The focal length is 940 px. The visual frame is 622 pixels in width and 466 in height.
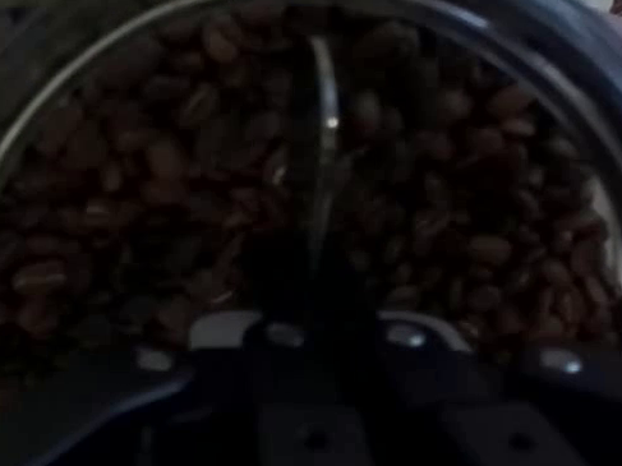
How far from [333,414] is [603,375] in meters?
0.039

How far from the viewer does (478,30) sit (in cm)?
15.2

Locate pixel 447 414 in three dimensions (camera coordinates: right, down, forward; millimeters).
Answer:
(14, 20, 109)

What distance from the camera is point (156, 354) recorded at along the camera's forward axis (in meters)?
0.120

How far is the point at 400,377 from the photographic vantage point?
0.405 ft

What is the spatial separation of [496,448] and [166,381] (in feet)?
0.127

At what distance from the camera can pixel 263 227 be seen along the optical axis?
170mm

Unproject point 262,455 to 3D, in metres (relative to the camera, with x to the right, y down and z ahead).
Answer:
(-0.005, 0.023, 0.097)

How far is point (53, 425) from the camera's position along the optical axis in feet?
0.338

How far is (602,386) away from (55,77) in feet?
0.285

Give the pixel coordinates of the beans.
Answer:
(124, 161)

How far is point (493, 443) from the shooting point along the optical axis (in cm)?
10.3

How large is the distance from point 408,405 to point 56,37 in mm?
75

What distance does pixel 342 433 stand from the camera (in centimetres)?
10.2

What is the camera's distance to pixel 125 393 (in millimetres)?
111

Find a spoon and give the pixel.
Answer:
[328, 84]
